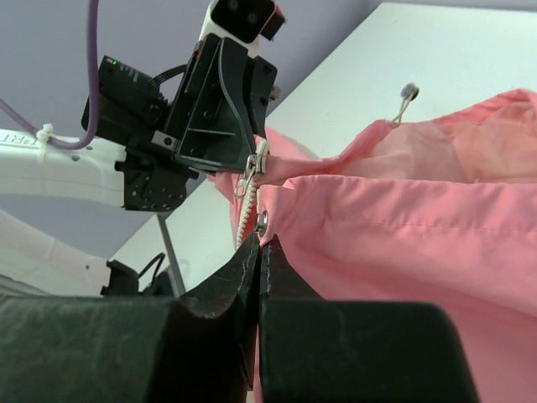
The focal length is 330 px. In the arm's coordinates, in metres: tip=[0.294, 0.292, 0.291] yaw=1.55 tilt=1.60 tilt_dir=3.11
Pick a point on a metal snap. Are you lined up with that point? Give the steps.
Metal snap: at (262, 221)
Where the gripper would land if lowered vertically: (426, 373)
Error right in the picture ~ 0.007 m (measured parallel to the ground, though from here the point appears left of the landing spot)
Error up in the picture ~ 0.001 m
Picture right, in the arm's axes = (cos(yaw), sin(yaw)) = (cos(1.55), sin(1.55)) = (0.021, 1.000)
Picture up, in the arm's axes = (-sin(yaw), cos(yaw)) = (-1.000, 0.021)
Move = error right * picture right + error up * picture up = 0.007 * (0.021, 1.000) + 0.001 * (-1.000, 0.021) = (-0.001, 0.007) m
Goal = tip + move = (0.294, 0.292) + (-0.001, 0.007) = (0.293, 0.299) m
Distance to move = sqrt((-0.001)**2 + 0.007**2) = 0.007 m
Lined up (within 0.02 m)? 0.007 < 0.02, so yes
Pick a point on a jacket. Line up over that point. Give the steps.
Jacket: at (403, 227)
Where the gripper would land if lowered vertically: (426, 373)
Error right in the picture ~ 0.052 m (measured parallel to the ground, though from here the point appears left of the landing spot)
Error up in the picture ~ 0.020 m
Picture right, in the arm's axes = (cos(yaw), sin(yaw)) = (cos(1.55), sin(1.55)) = (0.021, 1.000)
Picture up, in the arm's axes = (-sin(yaw), cos(yaw)) = (-1.000, 0.021)
Move = error right * picture right + error up * picture up = 0.052 * (0.021, 1.000) + 0.020 * (-1.000, 0.021) = (-0.019, 0.052) m
Goal = tip + move = (0.294, 0.292) + (-0.019, 0.052) = (0.275, 0.344) m
Distance to move = sqrt((-0.019)**2 + 0.052**2) = 0.055 m
Lined up before the move (within 0.02 m)? 0.055 >= 0.02, so no
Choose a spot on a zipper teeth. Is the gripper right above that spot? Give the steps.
Zipper teeth: at (245, 214)
Where the gripper would land if lowered vertically: (426, 373)
Error right in the picture ~ -0.017 m
Error up in the picture ~ 0.027 m
Picture right, in the arm's axes = (cos(yaw), sin(yaw)) = (cos(1.55), sin(1.55)) = (0.021, 1.000)
Picture up, in the arm's axes = (-sin(yaw), cos(yaw)) = (-1.000, 0.021)
Move = error right * picture right + error up * picture up = -0.017 * (0.021, 1.000) + 0.027 * (-1.000, 0.021) = (-0.027, -0.016) m
Goal = tip + move = (0.294, 0.292) + (-0.027, -0.016) = (0.267, 0.276) m
Distance to move = sqrt((-0.027)**2 + (-0.016)**2) = 0.031 m
Lined up (within 0.02 m)? 0.031 >= 0.02, so no
